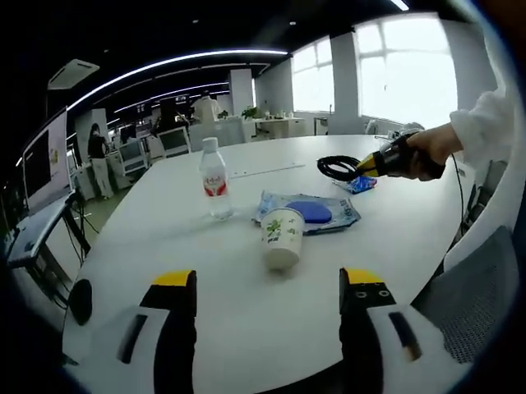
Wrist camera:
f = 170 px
Operator: Farther one, the blue disc seen at [315, 213] or the paper cup seen at [283, 223]?
Robot: the blue disc
Operator: How much jaw opening does the paper cup seen at [283, 223] require in m?
Robot: 0.059 metres
